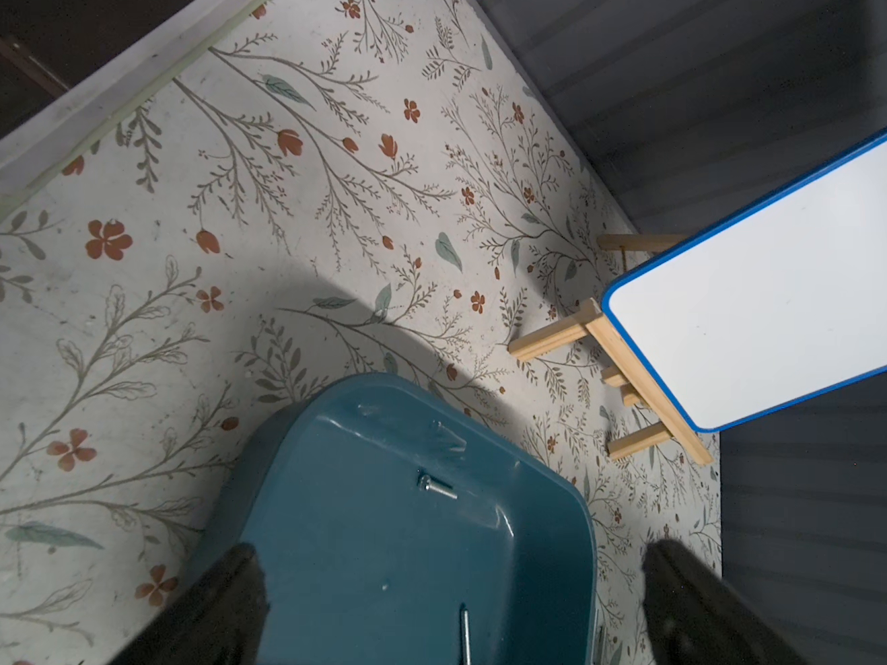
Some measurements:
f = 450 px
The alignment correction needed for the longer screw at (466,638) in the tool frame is 11 millimetres to the right and 218 millimetres down.
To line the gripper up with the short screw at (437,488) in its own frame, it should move 7 millimetres to the left and 140 millimetres down.
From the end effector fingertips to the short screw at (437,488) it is 203 millimetres.
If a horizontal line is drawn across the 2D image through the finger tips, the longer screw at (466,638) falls below it.
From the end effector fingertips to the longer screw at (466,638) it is 243 millimetres.
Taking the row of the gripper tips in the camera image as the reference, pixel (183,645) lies below it.
